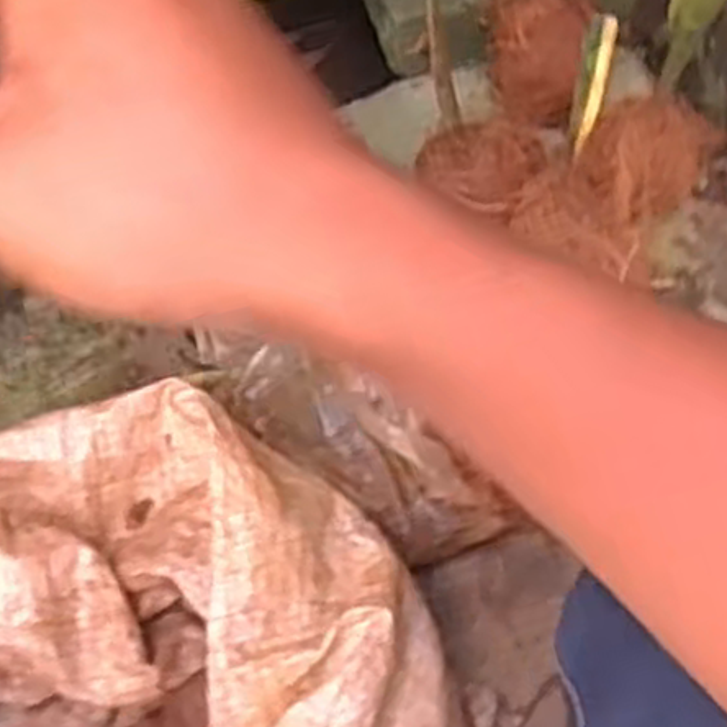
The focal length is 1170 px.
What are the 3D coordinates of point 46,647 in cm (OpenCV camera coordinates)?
(-16.9, 15.2, 64.1)

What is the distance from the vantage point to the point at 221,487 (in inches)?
25.55

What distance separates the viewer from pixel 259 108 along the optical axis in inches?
8.93

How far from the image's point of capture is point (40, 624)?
63.9 centimetres

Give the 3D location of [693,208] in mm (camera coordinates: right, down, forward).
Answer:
(252, -118, 879)

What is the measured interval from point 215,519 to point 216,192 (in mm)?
437

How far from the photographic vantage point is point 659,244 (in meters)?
0.872

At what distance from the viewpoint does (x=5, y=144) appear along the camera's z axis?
232mm

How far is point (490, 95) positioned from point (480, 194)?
0.161 m

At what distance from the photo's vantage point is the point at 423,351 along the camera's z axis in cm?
22.9

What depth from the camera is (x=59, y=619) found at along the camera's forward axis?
64.4 cm

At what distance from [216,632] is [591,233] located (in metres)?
0.349

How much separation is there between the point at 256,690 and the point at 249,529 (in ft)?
0.275

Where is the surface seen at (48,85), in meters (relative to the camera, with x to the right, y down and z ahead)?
(-0.061, -0.054, 0.229)

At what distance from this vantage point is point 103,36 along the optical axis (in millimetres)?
226

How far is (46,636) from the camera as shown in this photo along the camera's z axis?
2.102 ft
